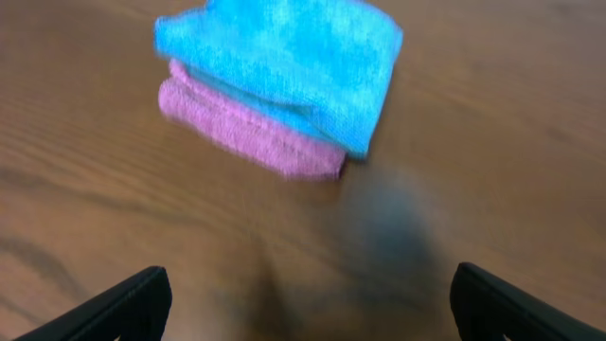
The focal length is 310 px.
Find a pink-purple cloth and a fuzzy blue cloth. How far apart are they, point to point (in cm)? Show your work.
Pink-purple cloth: pixel (304, 157), depth ≈ 21.5 cm
Fuzzy blue cloth: pixel (297, 56), depth ≈ 21.7 cm
Gap across the image ≈ 7.2 cm
Depth gap = 21.7 - 21.5 = 0.2 cm
Straight-line distance = sqrt(gap across the image^2 + depth gap^2) = sqrt(7.2^2 + 0.2^2) = 7.2 cm
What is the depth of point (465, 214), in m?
0.22
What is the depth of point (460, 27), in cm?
35.7
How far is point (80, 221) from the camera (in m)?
0.20
